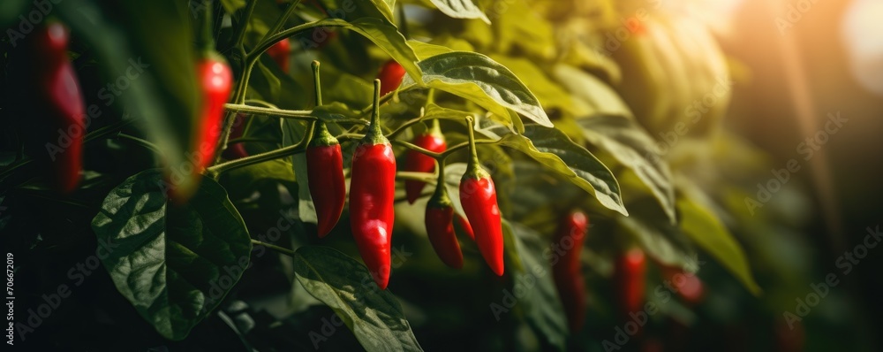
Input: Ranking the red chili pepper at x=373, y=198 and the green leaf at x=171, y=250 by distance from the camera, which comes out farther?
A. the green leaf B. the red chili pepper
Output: B
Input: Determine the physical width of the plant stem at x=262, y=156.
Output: 0.3 cm
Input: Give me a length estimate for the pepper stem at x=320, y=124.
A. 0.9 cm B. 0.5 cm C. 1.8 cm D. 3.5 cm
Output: D
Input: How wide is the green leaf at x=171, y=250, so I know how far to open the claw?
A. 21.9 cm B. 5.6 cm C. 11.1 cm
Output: B
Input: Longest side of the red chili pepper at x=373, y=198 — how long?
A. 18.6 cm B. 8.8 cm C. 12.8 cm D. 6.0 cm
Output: B
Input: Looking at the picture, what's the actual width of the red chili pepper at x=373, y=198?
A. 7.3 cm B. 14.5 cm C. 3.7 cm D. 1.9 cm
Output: D
